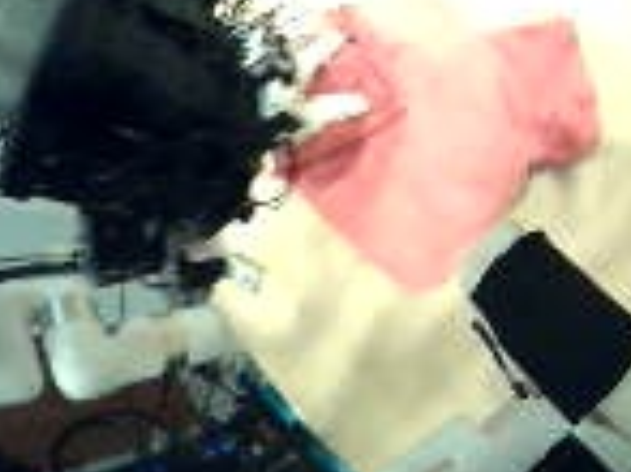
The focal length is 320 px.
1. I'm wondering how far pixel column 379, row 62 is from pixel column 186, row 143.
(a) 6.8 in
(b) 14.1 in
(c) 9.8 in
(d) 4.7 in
(c)
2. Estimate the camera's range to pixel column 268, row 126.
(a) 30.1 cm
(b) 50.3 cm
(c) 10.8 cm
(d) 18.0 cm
(d)
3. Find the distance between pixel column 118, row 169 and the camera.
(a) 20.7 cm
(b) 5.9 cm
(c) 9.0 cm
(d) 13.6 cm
(d)
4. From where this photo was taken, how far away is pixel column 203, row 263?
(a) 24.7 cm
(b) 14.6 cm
(a)
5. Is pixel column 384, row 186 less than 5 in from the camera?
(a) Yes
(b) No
(b)
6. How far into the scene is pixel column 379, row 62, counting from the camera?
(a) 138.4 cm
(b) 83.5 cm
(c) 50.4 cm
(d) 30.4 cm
(d)
